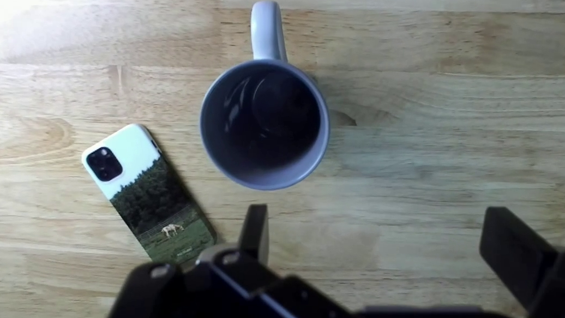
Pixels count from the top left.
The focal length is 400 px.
Question: How much extra distance from the camera does the phone at 151,197 have compared with the handle at 267,32?
Answer: Roughly 5.8 inches.

Question: What is the distance between the camera and point 165,115?
Answer: Roughly 15.5 inches.

Question: Does point 5,163 fall at a range of less than 10 inches from the camera? Answer yes or no.
Answer: No.

